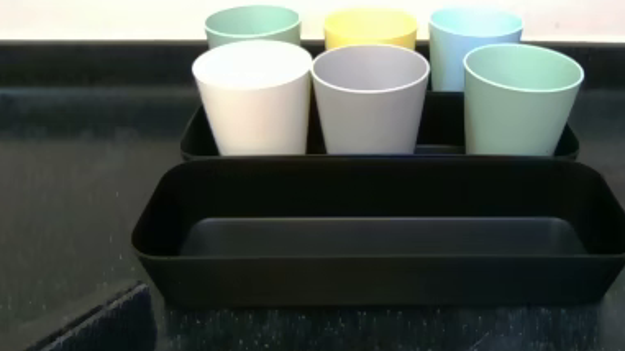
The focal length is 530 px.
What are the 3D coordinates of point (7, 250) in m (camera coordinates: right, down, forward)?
(-0.184, 0.045, 0.350)

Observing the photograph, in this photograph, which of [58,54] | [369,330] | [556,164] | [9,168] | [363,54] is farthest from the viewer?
[58,54]

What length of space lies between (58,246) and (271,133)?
0.148m

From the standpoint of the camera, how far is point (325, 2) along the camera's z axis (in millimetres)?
462

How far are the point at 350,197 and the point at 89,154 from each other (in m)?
0.222

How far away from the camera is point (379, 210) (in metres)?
0.337

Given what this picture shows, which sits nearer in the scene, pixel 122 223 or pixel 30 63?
pixel 122 223

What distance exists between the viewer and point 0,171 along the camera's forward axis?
42.6cm

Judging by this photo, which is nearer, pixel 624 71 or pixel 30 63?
pixel 624 71

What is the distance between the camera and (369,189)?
33.0 cm

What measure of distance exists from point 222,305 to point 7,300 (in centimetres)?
12.1

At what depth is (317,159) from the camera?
1.061ft

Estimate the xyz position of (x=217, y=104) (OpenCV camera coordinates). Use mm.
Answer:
(-56, -43, 331)

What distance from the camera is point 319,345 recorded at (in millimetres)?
267

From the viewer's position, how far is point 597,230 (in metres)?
0.289

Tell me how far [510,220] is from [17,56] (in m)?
0.462

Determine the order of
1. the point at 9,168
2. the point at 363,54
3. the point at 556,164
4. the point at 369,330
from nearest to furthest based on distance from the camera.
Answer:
the point at 369,330 < the point at 556,164 < the point at 363,54 < the point at 9,168

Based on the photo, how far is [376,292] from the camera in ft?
0.895

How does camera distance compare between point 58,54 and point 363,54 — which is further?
point 58,54

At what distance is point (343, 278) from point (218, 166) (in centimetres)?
11.3

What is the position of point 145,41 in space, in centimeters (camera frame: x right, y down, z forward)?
(-14.8, -12.1, 49.7)

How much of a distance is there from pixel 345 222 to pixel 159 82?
0.269m

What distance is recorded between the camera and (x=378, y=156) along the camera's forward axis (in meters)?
0.321
